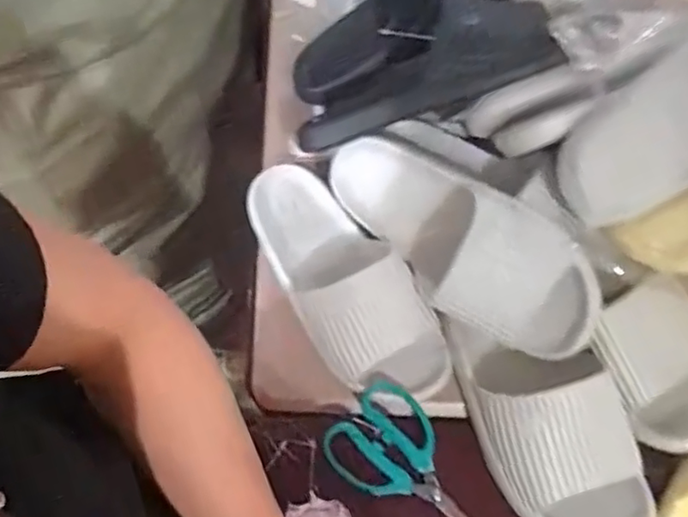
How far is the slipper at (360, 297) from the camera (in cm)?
55.1
